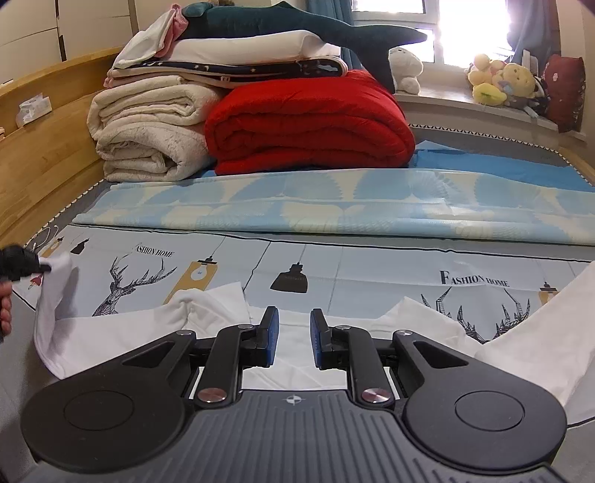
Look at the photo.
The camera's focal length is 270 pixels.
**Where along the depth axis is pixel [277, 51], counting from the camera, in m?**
Somewhere near 0.618 m.

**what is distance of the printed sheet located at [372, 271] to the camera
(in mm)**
420 mm.

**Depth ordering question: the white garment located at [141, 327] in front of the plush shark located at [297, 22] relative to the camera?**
yes

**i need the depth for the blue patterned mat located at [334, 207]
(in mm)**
It's about 564 mm away.

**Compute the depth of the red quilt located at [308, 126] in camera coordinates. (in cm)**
That's 63.4 cm.

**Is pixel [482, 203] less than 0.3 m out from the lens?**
no

